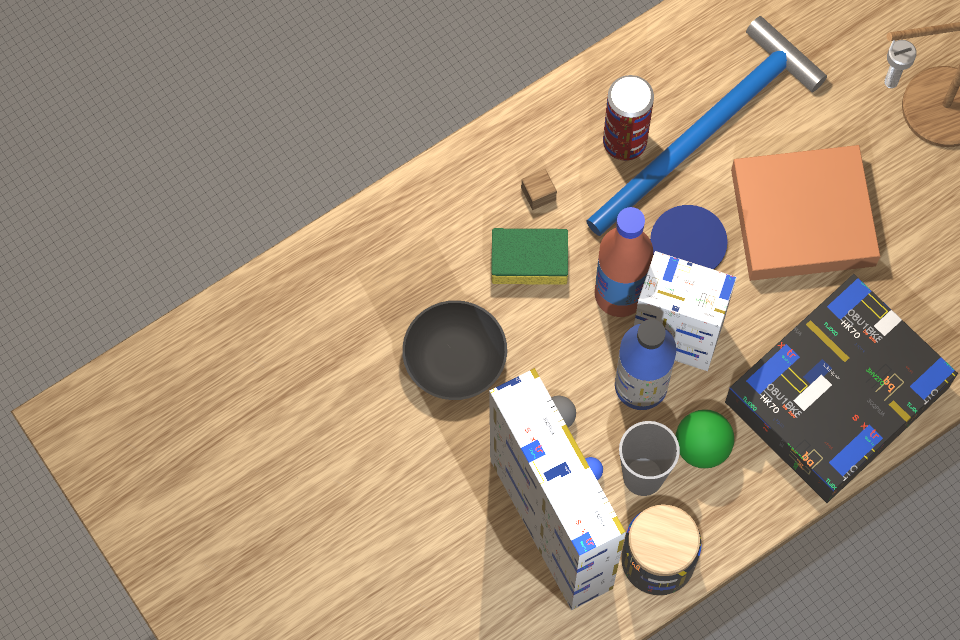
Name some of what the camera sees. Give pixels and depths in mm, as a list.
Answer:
- bottle [645, 365]: 2450 mm
- box [554, 489]: 2276 mm

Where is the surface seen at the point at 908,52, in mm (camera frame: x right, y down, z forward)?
(469, -293, 2459)

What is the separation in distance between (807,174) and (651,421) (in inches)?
15.19

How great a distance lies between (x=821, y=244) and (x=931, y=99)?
242 mm

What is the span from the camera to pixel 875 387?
2528 mm

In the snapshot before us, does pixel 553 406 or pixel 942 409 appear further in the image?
pixel 942 409

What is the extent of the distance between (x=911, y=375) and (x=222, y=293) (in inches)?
31.49

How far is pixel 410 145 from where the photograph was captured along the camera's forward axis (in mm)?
3654

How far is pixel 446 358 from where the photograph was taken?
260.3 centimetres

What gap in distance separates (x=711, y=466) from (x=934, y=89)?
553 mm

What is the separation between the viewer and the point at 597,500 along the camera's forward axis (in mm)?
2272

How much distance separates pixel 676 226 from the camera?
2654 millimetres

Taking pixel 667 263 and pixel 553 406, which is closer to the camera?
pixel 553 406

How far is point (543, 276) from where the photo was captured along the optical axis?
102.74 inches

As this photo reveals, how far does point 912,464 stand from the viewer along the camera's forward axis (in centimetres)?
347.2

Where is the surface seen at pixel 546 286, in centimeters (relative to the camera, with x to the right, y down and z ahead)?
(7.8, -3.9, 263.5)

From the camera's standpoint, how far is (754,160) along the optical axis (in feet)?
8.683
